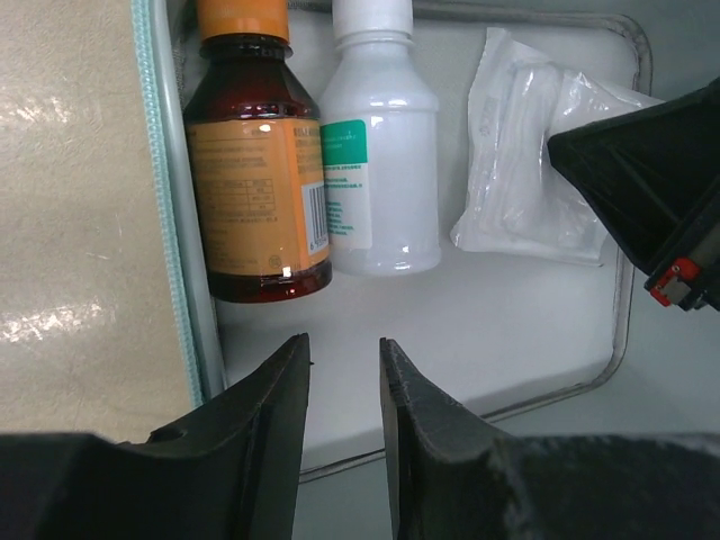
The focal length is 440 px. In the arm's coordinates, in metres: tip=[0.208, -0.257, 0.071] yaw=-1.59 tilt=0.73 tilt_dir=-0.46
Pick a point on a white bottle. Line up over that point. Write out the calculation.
White bottle: pixel (378, 107)
Spot straight below the gripper: (307, 308)
Offset right in the image ≈ 0.015 m
Offset up in the image ≈ 0.078 m
Image right, in the arm's axes = (cos(yaw), sin(yaw)) = (cos(-1.59), sin(-1.59)) = (-0.019, -1.000)
Image up, in the arm's axes = (-sin(yaw), cos(yaw)) = (1.000, -0.019)
Move = offset right · image right + offset up · image up = 0.015 · (-0.019, -1.000) + 0.078 · (1.000, -0.019) = (0.078, -0.016) m
Goal = tip + move = (0.208, -0.257) + (0.078, -0.016) = (0.286, -0.273) m
Distance to move = √(0.078² + (-0.016)²) = 0.080 m
Lined up already (within 0.02 m)? 0.080 ≥ 0.02, so no
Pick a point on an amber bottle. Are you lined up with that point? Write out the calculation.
Amber bottle: pixel (251, 115)
Spot straight below the gripper: (307, 308)
Offset right in the image ≈ -0.026 m
Offset up in the image ≈ 0.074 m
Image right, in the arm's axes = (cos(yaw), sin(yaw)) = (cos(-1.59), sin(-1.59)) = (-0.019, -1.000)
Image up, in the arm's axes = (-sin(yaw), cos(yaw)) = (1.000, -0.019)
Move = offset right · image right + offset up · image up = -0.026 · (-0.019, -1.000) + 0.074 · (1.000, -0.019) = (0.074, 0.025) m
Goal = tip + move = (0.208, -0.257) + (0.074, 0.025) = (0.282, -0.232) m
Distance to move = √(0.074² + 0.025²) = 0.078 m
Lined up (within 0.02 m)? 0.078 ≥ 0.02, so no
